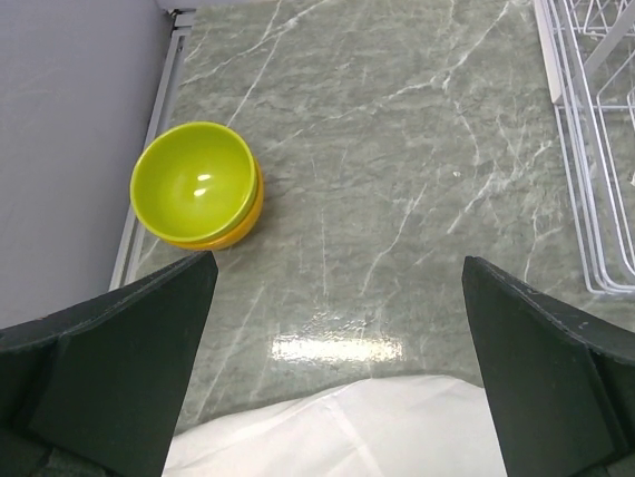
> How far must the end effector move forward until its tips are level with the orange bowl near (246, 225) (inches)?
About 6.2 in.
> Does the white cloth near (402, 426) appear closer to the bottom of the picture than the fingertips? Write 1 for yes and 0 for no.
1.
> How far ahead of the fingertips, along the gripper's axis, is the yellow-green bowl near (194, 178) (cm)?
Still 21.1 cm.
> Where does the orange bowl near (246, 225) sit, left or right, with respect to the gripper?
Hmm, left.
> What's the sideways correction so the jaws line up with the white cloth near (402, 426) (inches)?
1.6 in to the right to line up with the white cloth near (402, 426).
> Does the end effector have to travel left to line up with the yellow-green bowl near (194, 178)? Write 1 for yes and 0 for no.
1
